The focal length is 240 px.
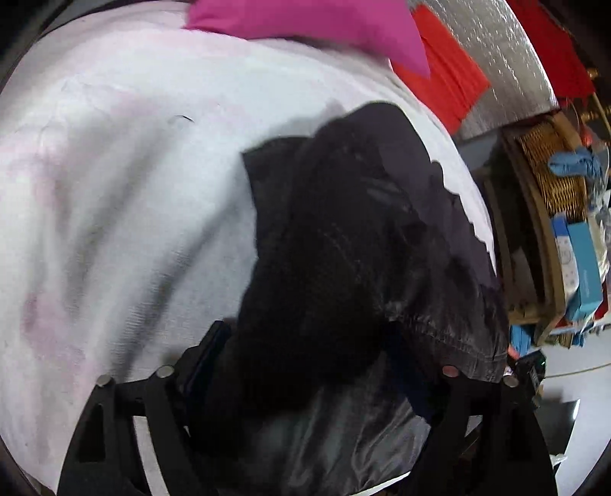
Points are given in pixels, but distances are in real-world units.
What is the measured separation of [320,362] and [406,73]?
0.76 metres

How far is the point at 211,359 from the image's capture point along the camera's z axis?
3.31 inches

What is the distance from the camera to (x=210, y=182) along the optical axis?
0.13 metres

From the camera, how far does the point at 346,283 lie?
0.11 meters

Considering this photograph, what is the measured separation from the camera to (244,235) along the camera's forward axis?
0.14m

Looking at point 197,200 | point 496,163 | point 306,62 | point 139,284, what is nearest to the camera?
point 139,284

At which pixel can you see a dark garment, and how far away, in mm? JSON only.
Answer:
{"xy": [343, 244], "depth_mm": 118}

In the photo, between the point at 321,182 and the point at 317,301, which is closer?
the point at 317,301

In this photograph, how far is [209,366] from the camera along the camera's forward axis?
0.271 feet

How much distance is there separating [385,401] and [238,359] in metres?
0.08

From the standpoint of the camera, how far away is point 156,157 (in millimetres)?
116

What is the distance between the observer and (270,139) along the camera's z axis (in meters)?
0.16

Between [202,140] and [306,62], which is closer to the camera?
[202,140]

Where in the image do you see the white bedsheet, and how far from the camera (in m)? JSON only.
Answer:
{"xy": [133, 183], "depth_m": 0.107}

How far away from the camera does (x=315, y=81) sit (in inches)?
8.61

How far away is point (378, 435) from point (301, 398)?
5.9 centimetres

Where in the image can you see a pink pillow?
[313,23]

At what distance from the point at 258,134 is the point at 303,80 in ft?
0.39

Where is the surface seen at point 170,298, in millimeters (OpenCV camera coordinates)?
(-74, 20, 113)

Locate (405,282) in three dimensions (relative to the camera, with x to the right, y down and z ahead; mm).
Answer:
(57, 12, 126)

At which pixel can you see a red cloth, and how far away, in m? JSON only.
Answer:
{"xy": [446, 88], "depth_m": 0.508}
